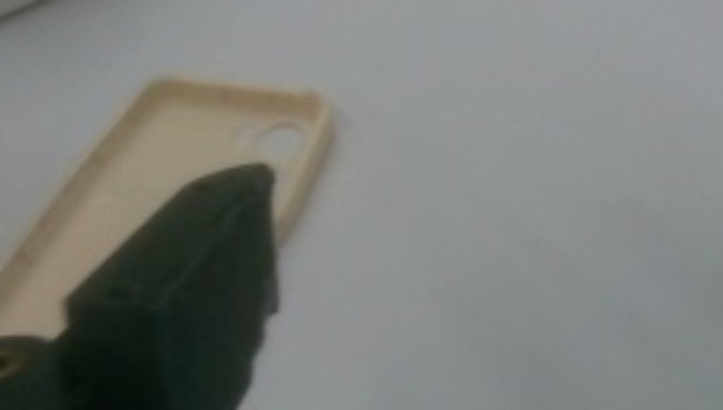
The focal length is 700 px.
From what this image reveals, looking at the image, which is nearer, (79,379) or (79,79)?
(79,379)

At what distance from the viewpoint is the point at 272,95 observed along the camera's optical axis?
27.5 cm

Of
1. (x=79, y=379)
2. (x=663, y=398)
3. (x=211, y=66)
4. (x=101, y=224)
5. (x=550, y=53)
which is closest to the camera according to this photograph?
(x=79, y=379)

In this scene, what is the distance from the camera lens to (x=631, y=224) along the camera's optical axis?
22.2 cm

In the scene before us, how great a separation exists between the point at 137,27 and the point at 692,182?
246 mm

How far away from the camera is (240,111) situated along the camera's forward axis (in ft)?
0.920

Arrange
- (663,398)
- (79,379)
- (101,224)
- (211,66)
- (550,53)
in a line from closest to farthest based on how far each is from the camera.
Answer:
(79,379) < (663,398) < (101,224) < (550,53) < (211,66)

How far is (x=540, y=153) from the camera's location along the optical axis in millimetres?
247

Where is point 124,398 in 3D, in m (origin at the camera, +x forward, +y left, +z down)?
(0.071, 0.022, 0.018)

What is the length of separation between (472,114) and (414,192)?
0.140 ft

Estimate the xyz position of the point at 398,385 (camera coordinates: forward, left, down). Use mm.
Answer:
(202, -11, 51)

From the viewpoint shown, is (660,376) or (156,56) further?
(156,56)

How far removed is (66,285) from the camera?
23.9 centimetres

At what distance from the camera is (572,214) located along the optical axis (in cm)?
22.8

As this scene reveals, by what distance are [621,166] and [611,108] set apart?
3.0 centimetres

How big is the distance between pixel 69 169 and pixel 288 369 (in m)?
0.124

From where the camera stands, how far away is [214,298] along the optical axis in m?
0.079

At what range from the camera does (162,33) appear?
12.62 inches

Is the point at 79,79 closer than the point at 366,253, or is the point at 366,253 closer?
the point at 366,253

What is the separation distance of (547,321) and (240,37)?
7.32 inches

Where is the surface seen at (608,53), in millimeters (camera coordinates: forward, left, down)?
(275, -101, -62)

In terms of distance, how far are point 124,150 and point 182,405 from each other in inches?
8.67

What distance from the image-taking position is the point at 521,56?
281 millimetres
